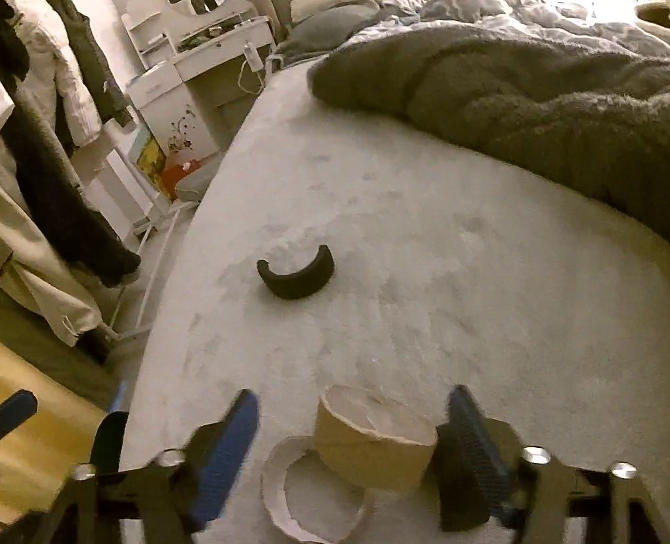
the spot at pixel x=97, y=155 depth (from camera) ... 92.1 centimetres
camera range to the spot at pixel x=336, y=536 ... 10.7 centimetres
measured depth of the spot at pixel x=325, y=214 ... 26.5 centimetres
